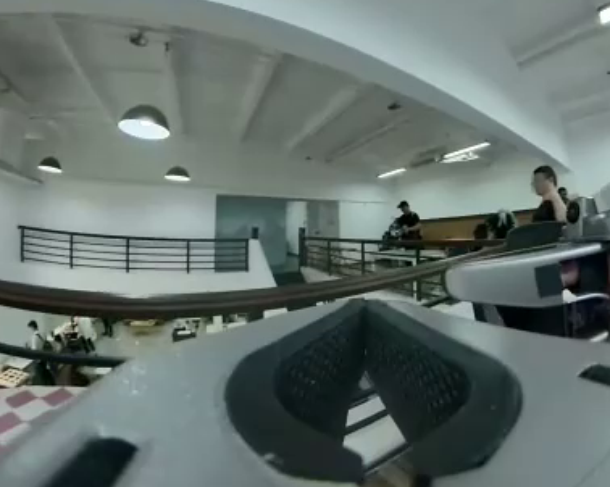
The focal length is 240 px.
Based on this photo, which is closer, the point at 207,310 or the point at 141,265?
the point at 207,310

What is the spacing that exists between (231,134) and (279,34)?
5.767 meters

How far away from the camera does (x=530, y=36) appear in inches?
64.70

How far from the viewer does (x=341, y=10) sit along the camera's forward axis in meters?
0.965

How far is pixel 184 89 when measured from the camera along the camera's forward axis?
155.02 inches

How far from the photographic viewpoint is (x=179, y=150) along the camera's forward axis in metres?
6.167

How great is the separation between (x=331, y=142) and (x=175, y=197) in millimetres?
4578

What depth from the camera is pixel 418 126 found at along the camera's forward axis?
4915 millimetres

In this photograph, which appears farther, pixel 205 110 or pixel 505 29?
pixel 205 110

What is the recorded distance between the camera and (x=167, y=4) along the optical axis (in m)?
0.737

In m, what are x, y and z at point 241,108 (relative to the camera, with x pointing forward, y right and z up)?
(4.781, -1.472, 2.768)

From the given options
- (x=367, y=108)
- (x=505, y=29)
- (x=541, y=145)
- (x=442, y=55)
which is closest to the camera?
(x=442, y=55)

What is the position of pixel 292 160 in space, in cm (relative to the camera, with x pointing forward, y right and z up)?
(747.3, -44.0, 255.7)

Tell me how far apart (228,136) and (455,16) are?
19.542ft

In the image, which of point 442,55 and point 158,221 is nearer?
point 442,55

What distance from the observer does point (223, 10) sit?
798mm

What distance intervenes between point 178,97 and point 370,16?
450.7 cm

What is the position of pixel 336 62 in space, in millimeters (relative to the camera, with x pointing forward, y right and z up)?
(1147, 138, 1020)

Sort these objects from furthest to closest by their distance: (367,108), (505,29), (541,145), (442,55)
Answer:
(367,108) → (541,145) → (505,29) → (442,55)

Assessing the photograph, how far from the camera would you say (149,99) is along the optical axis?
4.085 meters

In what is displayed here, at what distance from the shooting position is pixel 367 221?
8093 millimetres

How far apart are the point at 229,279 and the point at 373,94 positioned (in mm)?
5933

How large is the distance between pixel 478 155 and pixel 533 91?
2664 millimetres
